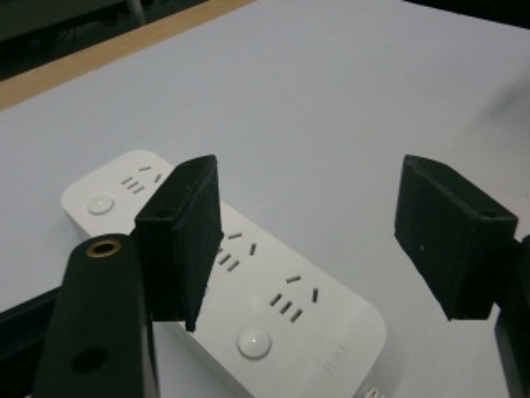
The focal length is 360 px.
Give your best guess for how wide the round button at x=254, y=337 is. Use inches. 0.5in
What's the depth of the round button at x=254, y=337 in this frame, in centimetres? 16.1cm
